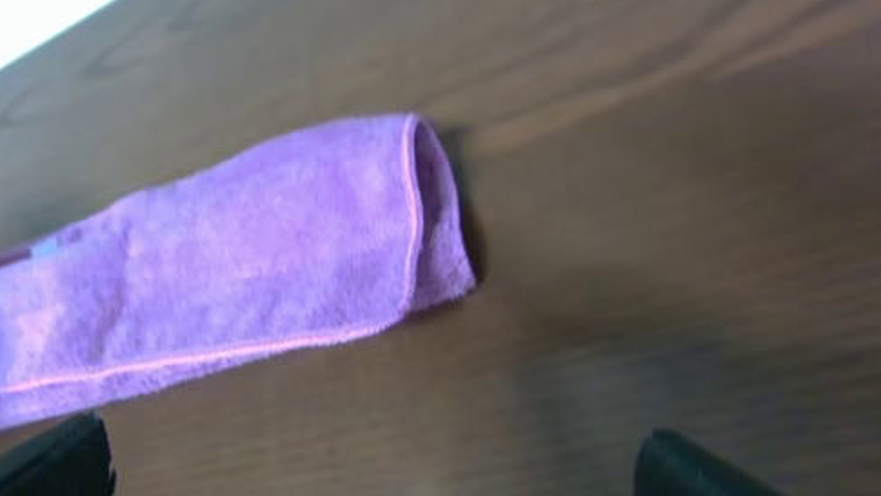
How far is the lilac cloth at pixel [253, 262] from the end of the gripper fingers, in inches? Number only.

6.4

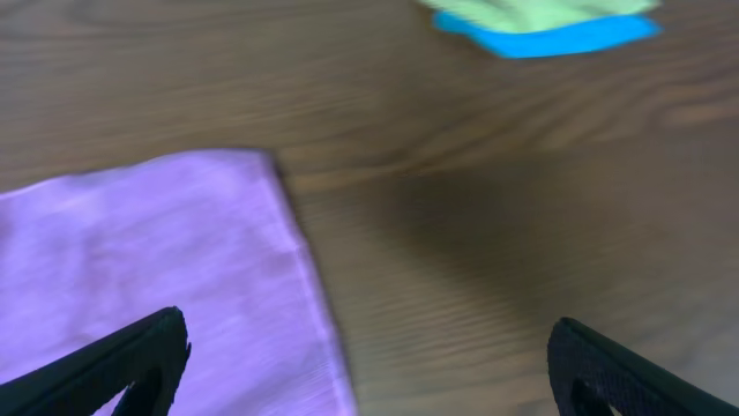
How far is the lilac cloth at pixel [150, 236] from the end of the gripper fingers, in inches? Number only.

10.2

